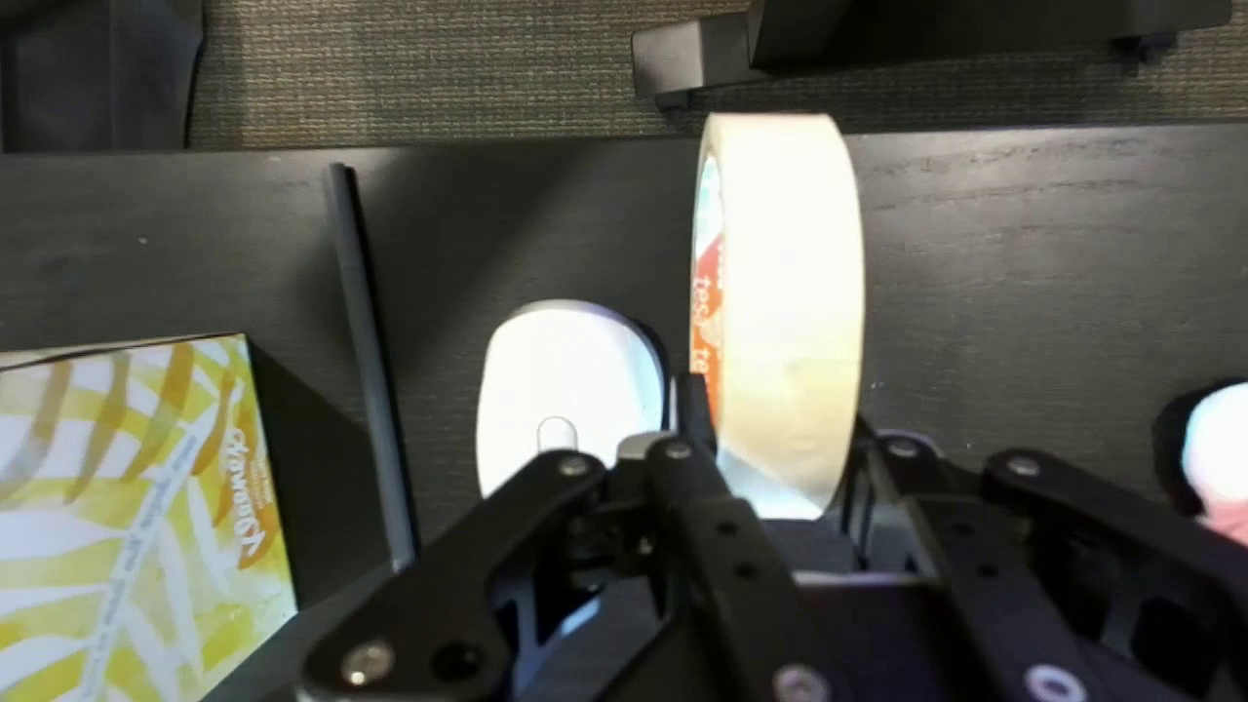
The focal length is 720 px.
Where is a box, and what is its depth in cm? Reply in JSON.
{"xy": [146, 508], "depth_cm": 21.1}
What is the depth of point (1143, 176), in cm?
22.9
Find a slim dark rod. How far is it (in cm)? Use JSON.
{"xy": [368, 360], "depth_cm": 26.0}
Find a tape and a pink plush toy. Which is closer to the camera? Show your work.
Tape: at (789, 272), depth ≈ 13.7 cm
Pink plush toy: at (1220, 448), depth ≈ 22.2 cm
Comparison: 13.7 < 22.2
Answer: tape
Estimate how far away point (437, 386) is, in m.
0.264
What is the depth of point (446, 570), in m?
0.095
